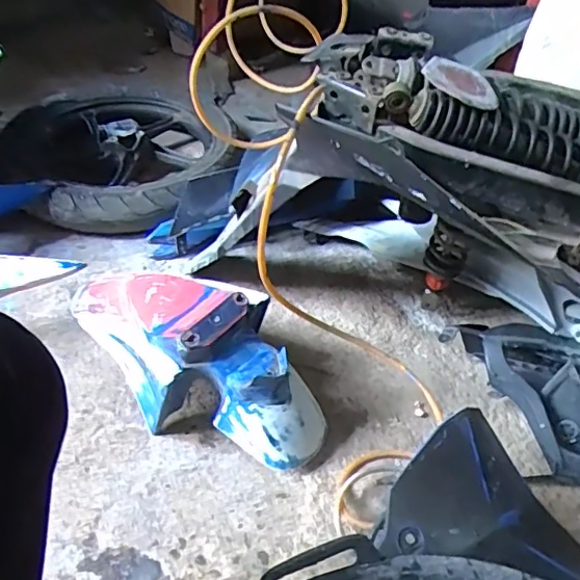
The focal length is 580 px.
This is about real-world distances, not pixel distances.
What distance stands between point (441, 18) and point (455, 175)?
2.188 ft

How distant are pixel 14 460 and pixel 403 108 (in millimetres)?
471

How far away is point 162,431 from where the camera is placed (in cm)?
78.3

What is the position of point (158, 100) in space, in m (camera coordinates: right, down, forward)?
(-0.280, -0.404, 1.244)

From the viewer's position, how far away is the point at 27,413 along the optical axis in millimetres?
390

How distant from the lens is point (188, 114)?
125.7 centimetres

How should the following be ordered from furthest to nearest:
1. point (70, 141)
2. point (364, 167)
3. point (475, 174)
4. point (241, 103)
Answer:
point (241, 103)
point (70, 141)
point (364, 167)
point (475, 174)

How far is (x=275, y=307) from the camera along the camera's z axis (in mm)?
942

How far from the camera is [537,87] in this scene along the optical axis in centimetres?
69.7

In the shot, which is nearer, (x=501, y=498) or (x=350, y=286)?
(x=501, y=498)

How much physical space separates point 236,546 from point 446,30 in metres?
0.96

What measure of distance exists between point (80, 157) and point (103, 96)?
25.0 centimetres

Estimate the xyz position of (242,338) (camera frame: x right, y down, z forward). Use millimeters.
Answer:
(-61, 63, 756)

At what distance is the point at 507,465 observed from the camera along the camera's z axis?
67.6cm

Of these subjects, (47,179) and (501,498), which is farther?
(47,179)

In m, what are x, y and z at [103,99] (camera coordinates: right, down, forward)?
(-0.409, -0.418, 1.279)

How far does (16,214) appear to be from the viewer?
99.6cm

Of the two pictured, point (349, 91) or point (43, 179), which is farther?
point (43, 179)

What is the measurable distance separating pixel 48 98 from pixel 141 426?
0.77m

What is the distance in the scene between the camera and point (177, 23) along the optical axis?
4.704 ft

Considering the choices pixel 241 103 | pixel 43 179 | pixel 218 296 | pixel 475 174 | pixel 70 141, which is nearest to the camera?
pixel 475 174

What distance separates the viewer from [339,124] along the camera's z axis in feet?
2.05

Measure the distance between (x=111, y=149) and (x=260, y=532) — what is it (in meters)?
0.77
